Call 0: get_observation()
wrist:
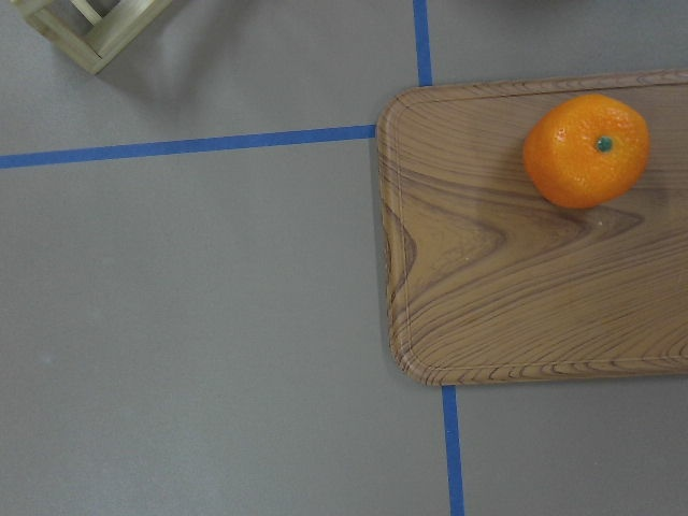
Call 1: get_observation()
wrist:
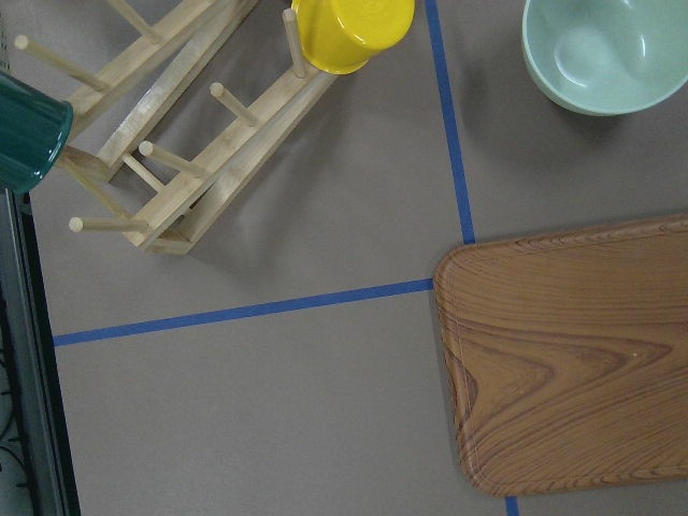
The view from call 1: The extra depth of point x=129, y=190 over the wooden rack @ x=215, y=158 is 9.0 cm.
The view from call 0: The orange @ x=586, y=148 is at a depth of 30.2 cm.
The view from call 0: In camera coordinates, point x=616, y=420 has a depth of 35.6 cm.
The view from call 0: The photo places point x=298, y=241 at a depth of 37.4 cm.
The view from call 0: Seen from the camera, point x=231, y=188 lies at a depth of 37.8 cm.
